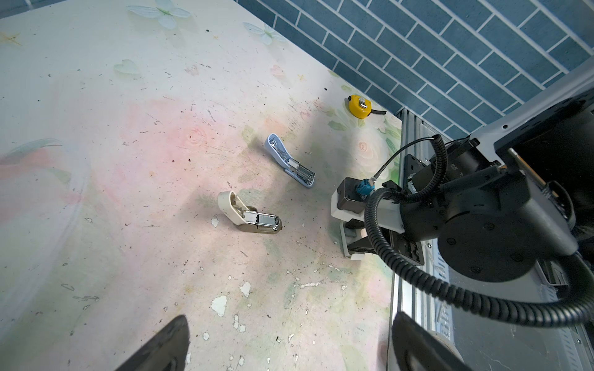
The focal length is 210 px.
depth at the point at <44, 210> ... 227 mm.
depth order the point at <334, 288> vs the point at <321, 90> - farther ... The point at <321, 90>.
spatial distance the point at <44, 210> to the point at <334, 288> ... 365 mm.
